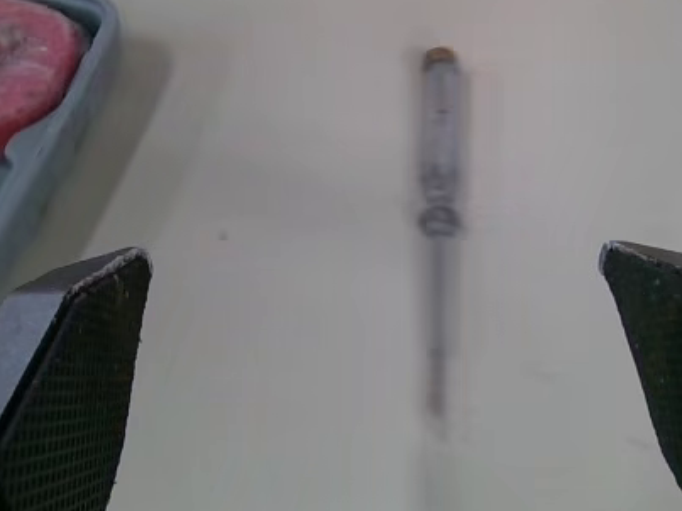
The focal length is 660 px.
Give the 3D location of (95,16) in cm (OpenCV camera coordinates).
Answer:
(-8.3, -8.1, 21.6)

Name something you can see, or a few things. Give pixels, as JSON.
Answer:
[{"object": "slim clear-handled screwdriver", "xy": [437, 171]}]

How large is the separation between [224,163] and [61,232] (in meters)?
0.053

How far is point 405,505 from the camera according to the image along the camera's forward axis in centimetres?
17.0

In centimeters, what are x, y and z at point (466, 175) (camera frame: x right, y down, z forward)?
(4.0, -2.6, 21.2)

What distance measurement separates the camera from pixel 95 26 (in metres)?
0.218

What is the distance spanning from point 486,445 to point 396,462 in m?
0.024

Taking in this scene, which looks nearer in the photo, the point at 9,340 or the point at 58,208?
the point at 9,340

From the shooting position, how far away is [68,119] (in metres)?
0.200

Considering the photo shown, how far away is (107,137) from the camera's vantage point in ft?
0.688

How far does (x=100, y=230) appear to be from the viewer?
7.71 inches

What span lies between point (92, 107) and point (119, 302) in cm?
14.3

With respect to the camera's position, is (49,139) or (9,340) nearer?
(9,340)

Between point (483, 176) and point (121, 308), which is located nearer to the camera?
point (121, 308)

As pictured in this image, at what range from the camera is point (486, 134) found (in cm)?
21.8

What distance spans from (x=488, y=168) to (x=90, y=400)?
0.163 metres

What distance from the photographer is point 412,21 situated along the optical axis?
0.239 meters

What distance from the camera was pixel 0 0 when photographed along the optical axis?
21.4 cm
